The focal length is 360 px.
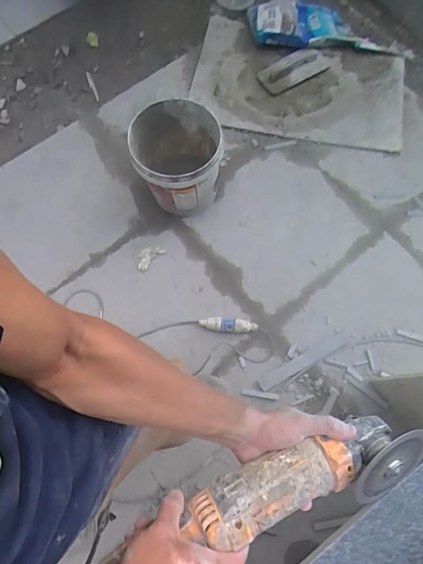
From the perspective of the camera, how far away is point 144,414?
362mm

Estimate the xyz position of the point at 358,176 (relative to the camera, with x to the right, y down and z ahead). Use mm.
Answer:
(532, -381, 1301)

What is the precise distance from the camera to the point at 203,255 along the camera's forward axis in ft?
4.19

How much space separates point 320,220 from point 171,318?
2.088 ft

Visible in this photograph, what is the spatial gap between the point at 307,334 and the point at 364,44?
1.08m

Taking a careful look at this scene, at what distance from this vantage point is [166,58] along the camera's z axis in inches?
50.51

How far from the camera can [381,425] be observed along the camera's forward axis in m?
0.41

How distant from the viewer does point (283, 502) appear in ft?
1.22

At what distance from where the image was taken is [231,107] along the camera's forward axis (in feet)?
4.24

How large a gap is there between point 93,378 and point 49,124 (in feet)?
4.84

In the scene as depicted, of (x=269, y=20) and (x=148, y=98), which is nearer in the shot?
(x=269, y=20)

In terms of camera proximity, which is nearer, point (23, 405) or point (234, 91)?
point (23, 405)

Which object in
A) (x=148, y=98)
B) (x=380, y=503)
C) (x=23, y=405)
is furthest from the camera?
(x=148, y=98)

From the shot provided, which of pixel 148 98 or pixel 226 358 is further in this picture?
pixel 148 98

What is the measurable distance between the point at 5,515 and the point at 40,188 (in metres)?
1.40

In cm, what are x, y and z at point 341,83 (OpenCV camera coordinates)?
(48.6, -74.1, 134.3)

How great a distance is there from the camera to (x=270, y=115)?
51.27 inches

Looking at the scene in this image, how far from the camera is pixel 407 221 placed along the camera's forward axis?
1.26 meters

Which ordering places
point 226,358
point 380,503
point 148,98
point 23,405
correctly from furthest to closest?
1. point 148,98
2. point 226,358
3. point 380,503
4. point 23,405

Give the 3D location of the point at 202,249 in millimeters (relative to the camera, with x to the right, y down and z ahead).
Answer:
(-31, -116, 1279)

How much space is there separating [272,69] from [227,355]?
3.385 ft

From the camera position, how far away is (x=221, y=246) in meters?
1.27

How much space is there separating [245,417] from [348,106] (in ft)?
4.33
